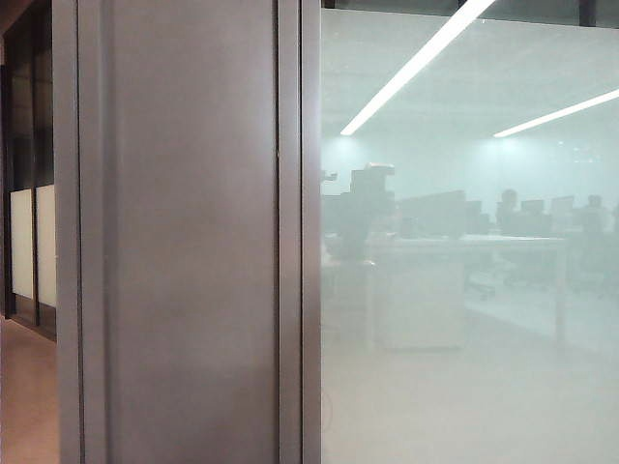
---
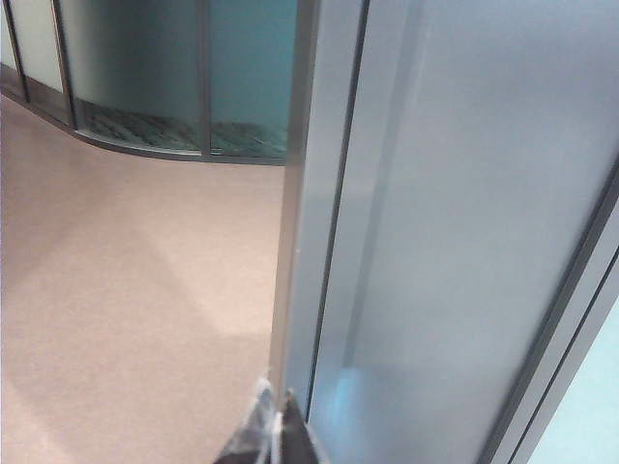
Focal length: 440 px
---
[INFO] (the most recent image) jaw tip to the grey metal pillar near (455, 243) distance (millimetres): 289
